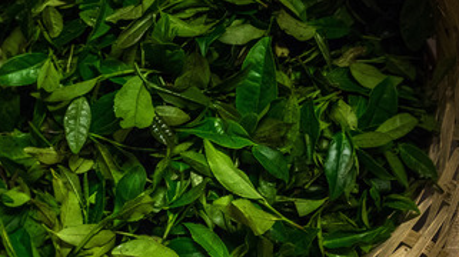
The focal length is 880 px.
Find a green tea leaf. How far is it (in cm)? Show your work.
Location: (258, 80)
Endpoints: (252, 114), (265, 37)
Span in the image = sqrt((265 - 252)**2 + (114 - 37)**2) = 78 px
Actual span ~ 5.3 cm
Depth = focal length * actual span / span in the image = 880 * 5.3 / 78 = 59.8 cm
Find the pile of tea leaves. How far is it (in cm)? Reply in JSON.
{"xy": [192, 116], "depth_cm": 62.3}
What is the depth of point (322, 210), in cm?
61.5
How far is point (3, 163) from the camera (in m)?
0.637
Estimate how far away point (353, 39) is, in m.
0.643
